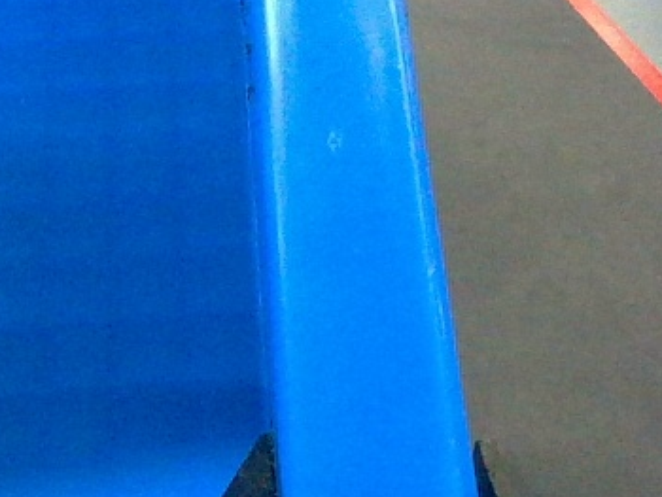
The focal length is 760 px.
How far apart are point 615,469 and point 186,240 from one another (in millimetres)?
295

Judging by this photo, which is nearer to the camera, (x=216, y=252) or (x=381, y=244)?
(x=381, y=244)

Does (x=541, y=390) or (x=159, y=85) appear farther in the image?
(x=541, y=390)

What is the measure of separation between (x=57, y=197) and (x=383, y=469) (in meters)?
0.210

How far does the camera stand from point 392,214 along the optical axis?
0.250 ft

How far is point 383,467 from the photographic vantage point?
69 mm

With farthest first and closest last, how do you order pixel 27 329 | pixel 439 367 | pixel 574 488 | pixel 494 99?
pixel 494 99, pixel 574 488, pixel 27 329, pixel 439 367

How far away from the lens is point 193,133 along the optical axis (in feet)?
0.855

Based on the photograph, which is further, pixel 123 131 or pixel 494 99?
pixel 494 99

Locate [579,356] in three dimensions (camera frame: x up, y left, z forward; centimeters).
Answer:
(-6.9, -15.8, 49.0)

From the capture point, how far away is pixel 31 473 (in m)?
0.217

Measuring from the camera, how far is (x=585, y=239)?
59.0cm

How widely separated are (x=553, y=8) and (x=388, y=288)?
0.951m

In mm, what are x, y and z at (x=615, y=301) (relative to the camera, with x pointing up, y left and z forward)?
(-37, -195, 533)

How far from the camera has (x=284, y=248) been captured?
75 millimetres

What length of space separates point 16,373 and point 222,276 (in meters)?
0.070

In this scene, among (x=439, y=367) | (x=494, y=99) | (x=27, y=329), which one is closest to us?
(x=439, y=367)

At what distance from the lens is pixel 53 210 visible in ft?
0.821

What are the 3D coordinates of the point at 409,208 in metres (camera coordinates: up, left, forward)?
(0.004, -0.008, 0.076)

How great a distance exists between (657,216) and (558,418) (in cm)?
24.1

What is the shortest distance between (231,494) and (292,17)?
0.053 meters

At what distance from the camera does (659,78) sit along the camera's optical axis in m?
0.795

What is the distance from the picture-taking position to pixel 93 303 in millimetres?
238
